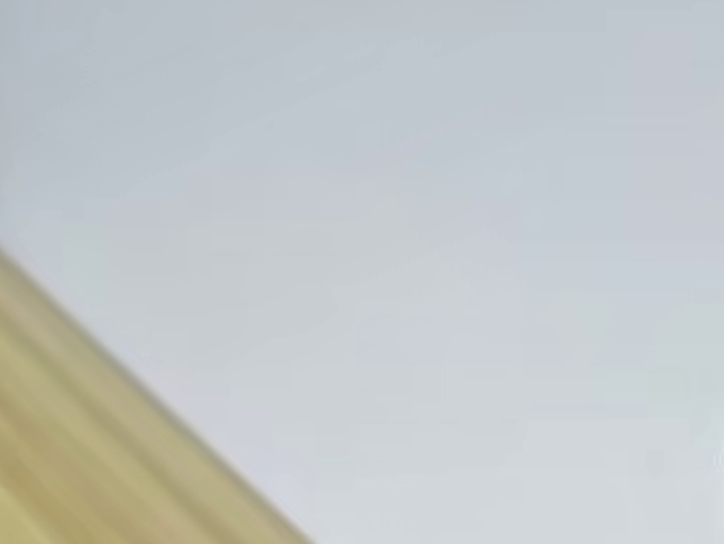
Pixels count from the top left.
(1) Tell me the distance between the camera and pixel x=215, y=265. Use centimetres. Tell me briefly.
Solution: Depth: 77.2 cm.
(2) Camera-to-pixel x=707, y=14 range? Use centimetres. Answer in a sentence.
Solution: That's 65.6 cm.
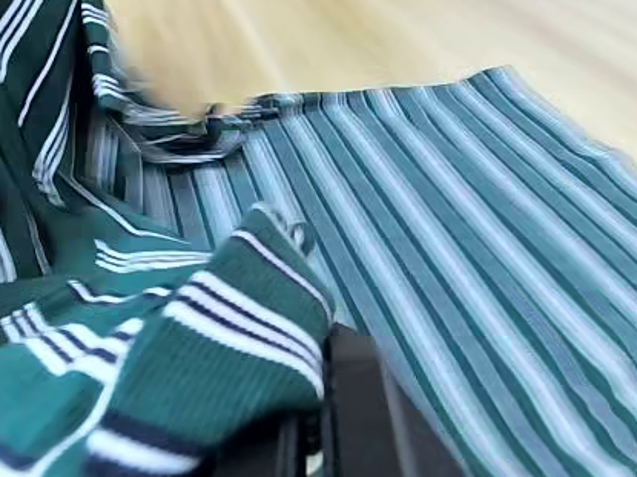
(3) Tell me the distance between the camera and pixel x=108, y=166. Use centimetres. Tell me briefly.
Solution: Depth: 26.8 cm.
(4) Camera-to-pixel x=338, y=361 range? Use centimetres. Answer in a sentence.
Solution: That's 6.9 cm.
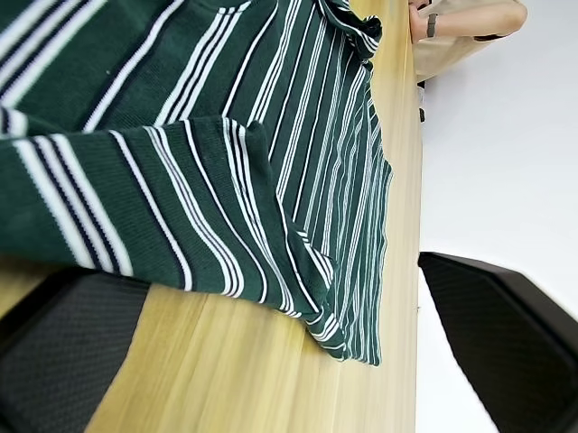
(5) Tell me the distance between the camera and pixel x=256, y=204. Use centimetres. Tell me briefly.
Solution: Depth: 13.5 cm.
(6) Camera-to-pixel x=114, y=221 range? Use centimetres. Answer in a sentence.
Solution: That's 7.7 cm.
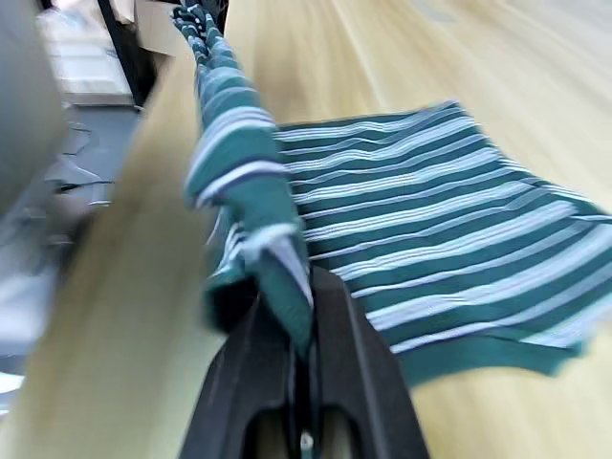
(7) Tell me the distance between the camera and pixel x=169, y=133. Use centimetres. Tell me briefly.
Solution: Depth: 25.0 cm.
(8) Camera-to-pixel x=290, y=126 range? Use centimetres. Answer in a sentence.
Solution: That's 25.3 cm.
